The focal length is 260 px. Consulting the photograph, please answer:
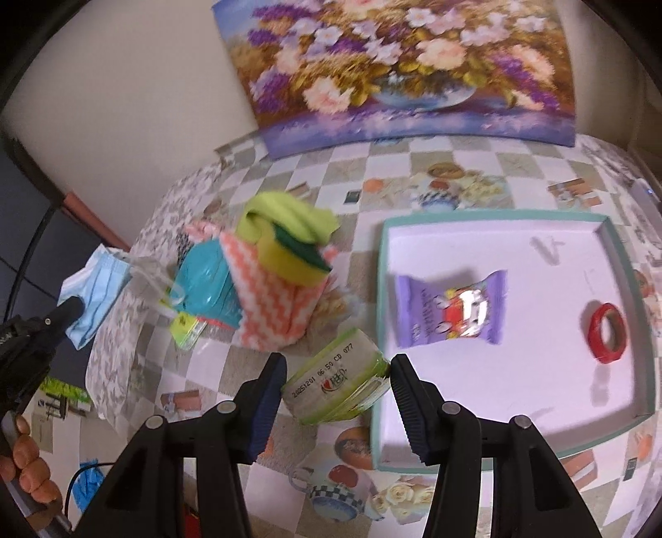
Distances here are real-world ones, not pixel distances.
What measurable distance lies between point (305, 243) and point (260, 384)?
0.564 ft

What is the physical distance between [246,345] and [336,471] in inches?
6.12

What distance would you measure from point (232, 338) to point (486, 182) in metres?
0.376

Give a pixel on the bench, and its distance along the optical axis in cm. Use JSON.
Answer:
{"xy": [413, 182], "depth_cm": 30.1}

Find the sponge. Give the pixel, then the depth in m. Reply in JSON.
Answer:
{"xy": [289, 260], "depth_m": 0.213}

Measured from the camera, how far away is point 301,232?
0.779 ft

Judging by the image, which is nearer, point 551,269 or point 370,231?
point 551,269

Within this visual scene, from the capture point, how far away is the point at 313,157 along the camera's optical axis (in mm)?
408

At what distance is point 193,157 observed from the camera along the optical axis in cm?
59.3

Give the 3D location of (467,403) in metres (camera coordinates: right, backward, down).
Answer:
(0.108, -0.173, 0.091)

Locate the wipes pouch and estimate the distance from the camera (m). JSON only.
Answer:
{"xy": [449, 308], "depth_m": 0.179}

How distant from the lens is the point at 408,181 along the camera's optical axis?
0.999ft

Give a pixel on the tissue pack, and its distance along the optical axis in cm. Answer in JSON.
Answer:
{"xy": [337, 387], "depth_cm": 10.0}

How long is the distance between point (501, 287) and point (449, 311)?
5.1 cm

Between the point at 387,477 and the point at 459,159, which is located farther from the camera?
the point at 459,159

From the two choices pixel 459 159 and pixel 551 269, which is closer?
pixel 551 269

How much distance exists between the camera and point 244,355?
0.269 meters

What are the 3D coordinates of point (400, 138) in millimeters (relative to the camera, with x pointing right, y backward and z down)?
(108, -357, -254)

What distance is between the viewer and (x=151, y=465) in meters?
0.044

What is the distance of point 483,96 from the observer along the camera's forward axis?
0.831 feet

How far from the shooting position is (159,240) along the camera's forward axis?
498mm
